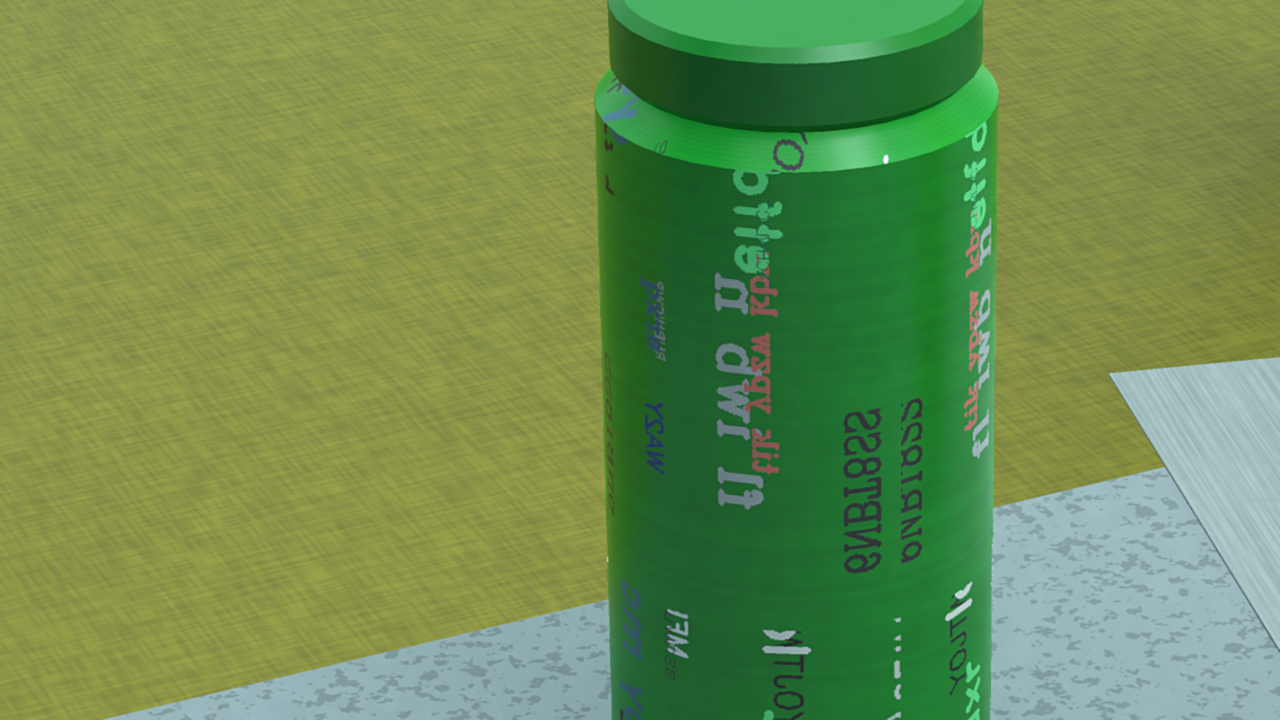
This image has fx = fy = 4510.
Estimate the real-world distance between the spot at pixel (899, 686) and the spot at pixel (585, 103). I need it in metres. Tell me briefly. Around 2.149 metres.
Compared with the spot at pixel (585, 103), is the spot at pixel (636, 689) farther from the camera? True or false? False
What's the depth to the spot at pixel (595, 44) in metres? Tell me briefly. I'd estimate 3.014 metres.
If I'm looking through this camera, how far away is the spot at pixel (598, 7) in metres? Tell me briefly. Maybe 3.076 metres.
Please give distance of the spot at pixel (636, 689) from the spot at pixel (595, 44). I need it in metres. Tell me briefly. Estimated: 2.231 metres.
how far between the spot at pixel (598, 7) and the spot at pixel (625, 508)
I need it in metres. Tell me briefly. I'd say 2.306 metres.
